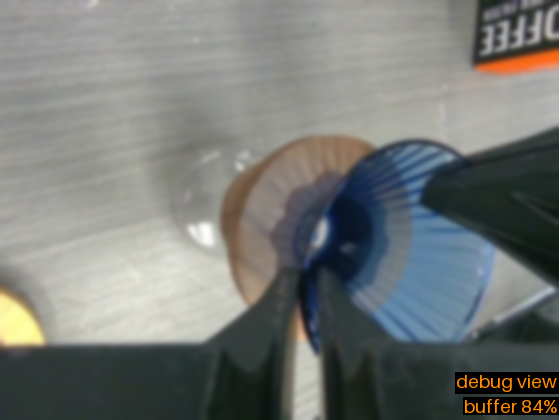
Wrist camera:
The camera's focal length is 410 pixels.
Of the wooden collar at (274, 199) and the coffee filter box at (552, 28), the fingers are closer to the wooden collar.
